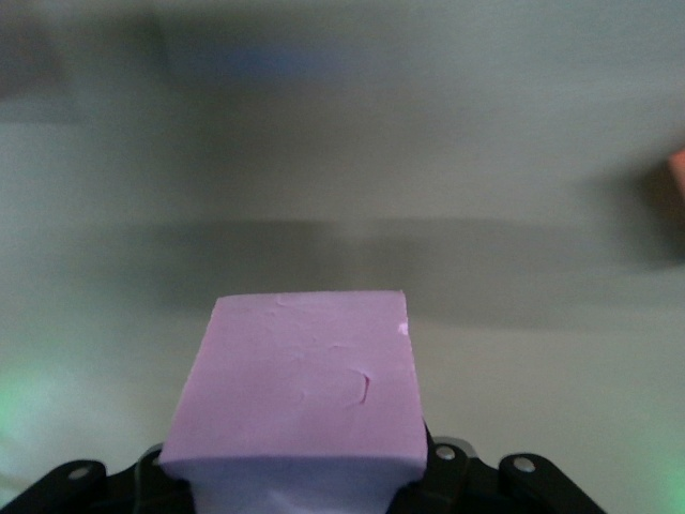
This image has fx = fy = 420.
Depth estimate for the pink block seen at (300, 403), please. 104 millimetres
does the surface at (227, 468) sit further than 200 millimetres away from the lens
Reply YES or NO. NO
From the viewpoint of this shot, is the surface at (639, 409) under 430 millimetres away? Reply YES or NO. YES
Which of these two is further from the camera: the surface at (33, 229), the surface at (307, 134)? The surface at (33, 229)
How far does the camera sit from the surface at (29, 95)? 193 millimetres
Checking: how far is the surface at (584, 277) from my camera right now? 205 millimetres
Report the depth value at the surface at (458, 206). 195 millimetres
